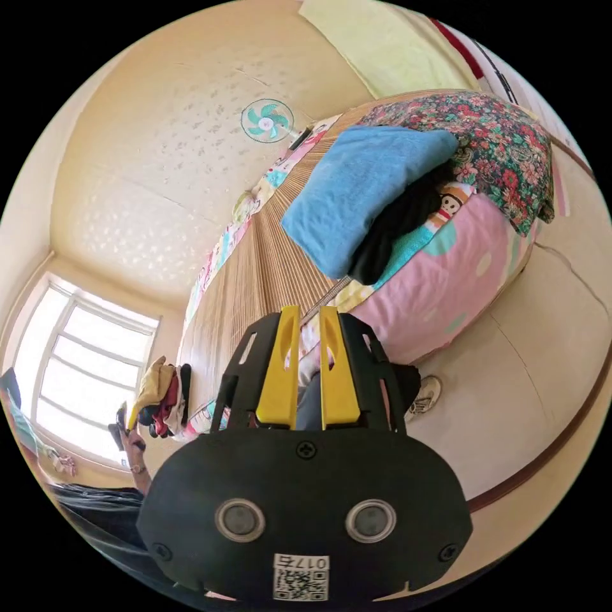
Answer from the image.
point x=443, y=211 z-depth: 13.6 cm
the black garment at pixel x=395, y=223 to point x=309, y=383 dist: 25.4 cm
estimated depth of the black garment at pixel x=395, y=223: 15.8 cm
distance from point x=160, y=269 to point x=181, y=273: 24.0 cm
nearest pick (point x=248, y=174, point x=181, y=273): point x=248, y=174
